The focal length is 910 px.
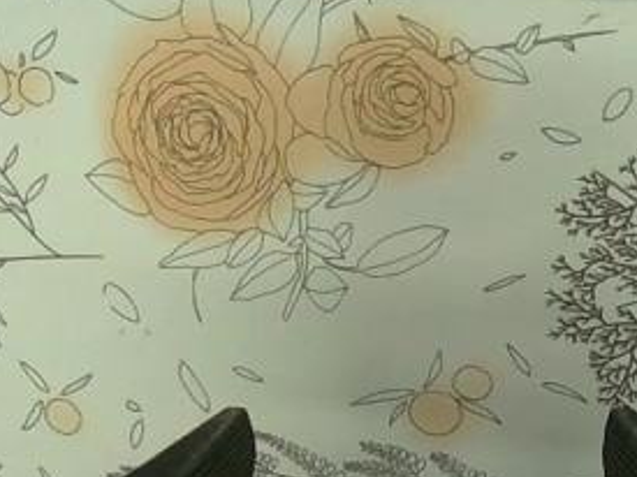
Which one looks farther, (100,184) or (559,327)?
(100,184)

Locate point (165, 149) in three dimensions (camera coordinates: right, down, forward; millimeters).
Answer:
(-32, -19, 201)

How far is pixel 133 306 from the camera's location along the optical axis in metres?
0.210

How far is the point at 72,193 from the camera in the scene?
0.684 ft

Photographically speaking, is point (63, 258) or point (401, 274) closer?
point (401, 274)

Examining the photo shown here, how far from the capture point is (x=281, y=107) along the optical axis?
192mm

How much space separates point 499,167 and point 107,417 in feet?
0.355

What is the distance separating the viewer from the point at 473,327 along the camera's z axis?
0.620 ft

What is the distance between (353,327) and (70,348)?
68mm

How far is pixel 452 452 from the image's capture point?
195 millimetres

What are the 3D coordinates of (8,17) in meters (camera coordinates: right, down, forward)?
(-0.065, -0.046, 0.205)

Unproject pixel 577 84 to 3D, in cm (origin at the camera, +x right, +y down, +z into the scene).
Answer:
(5.0, -3.0, 17.4)

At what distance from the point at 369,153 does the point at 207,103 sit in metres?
0.036

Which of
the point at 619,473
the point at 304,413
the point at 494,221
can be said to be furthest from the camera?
the point at 304,413

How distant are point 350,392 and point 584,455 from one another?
2.07 inches

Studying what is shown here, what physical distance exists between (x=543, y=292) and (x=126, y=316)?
9.3 cm

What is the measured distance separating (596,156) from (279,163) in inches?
2.56

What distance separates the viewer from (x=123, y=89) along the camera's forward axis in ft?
0.658

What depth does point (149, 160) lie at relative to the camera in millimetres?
202

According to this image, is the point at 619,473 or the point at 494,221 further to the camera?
the point at 494,221

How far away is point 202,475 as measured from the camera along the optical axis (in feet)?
0.385

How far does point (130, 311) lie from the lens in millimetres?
210

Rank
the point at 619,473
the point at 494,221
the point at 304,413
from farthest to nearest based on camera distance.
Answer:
1. the point at 304,413
2. the point at 494,221
3. the point at 619,473
